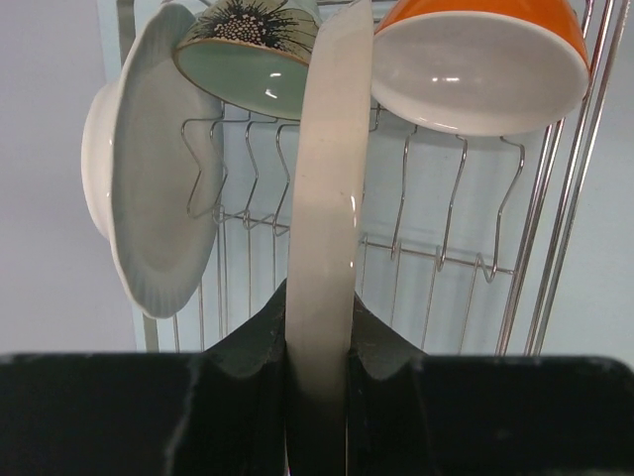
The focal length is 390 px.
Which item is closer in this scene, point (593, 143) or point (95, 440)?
point (95, 440)

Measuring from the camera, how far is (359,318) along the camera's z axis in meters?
0.10

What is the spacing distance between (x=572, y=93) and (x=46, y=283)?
515 millimetres

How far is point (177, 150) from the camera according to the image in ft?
0.97

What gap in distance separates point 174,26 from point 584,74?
0.22 meters

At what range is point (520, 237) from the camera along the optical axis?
29.4 cm

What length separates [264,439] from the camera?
63 millimetres

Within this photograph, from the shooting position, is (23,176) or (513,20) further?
(23,176)

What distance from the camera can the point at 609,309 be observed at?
0.28 metres

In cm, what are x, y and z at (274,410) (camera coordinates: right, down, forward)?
(-0.8, 2.9, 6.6)

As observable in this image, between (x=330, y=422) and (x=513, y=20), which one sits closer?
(x=330, y=422)

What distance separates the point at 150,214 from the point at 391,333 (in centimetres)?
21.2

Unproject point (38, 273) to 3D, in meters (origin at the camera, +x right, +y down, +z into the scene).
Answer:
(-0.315, 0.036, 0.427)

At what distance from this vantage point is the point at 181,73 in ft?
0.88

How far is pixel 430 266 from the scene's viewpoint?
0.33m

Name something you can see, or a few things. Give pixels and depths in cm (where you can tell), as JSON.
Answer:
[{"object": "orange bowl", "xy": [475, 69]}, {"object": "white ruffled plate", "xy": [158, 178], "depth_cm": 27.2}, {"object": "wire rack", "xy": [436, 252]}, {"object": "cream plate", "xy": [332, 178], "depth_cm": 8.4}]

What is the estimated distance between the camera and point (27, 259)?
16.34 inches

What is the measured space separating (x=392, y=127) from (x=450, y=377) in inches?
12.00
